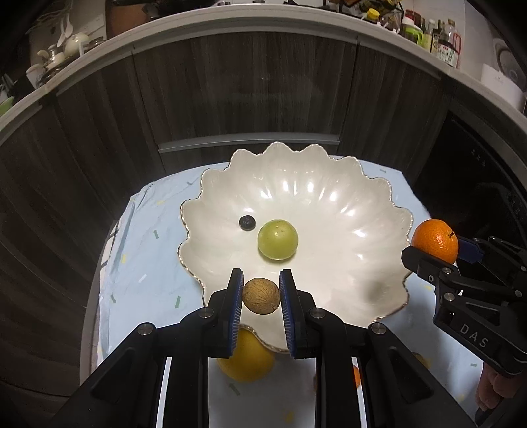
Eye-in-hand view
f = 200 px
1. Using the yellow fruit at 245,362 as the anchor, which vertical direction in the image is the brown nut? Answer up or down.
Up
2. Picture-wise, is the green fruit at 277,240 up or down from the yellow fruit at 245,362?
Up
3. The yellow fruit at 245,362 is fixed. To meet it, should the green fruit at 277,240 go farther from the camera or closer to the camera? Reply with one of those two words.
Closer
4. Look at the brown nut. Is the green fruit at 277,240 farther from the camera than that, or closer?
Farther
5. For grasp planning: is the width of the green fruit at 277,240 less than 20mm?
Nope
